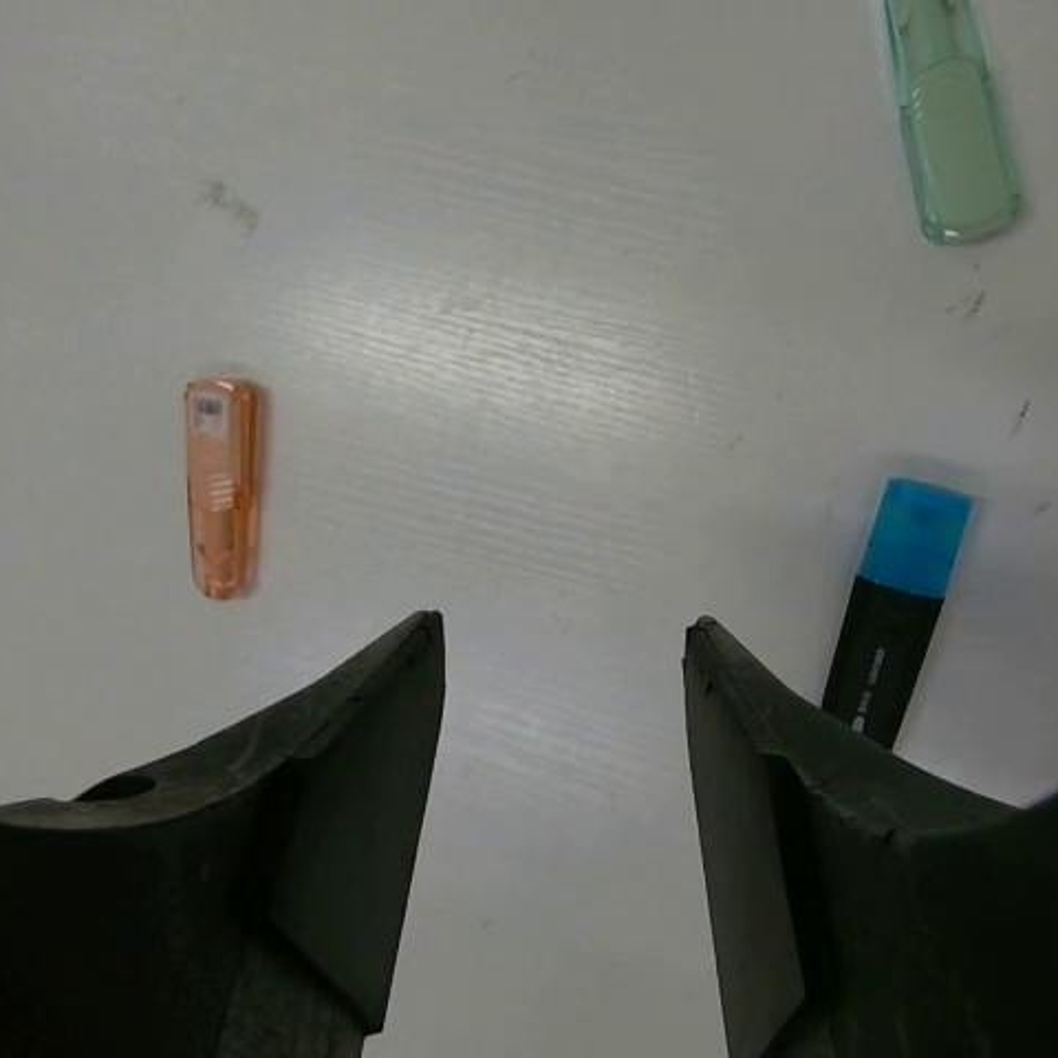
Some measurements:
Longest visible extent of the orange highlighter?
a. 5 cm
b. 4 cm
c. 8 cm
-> c.
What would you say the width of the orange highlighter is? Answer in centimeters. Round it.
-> 3 cm
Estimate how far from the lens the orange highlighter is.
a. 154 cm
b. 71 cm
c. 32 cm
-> c.
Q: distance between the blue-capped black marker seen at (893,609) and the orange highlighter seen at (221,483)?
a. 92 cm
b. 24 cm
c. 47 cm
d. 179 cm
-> b.
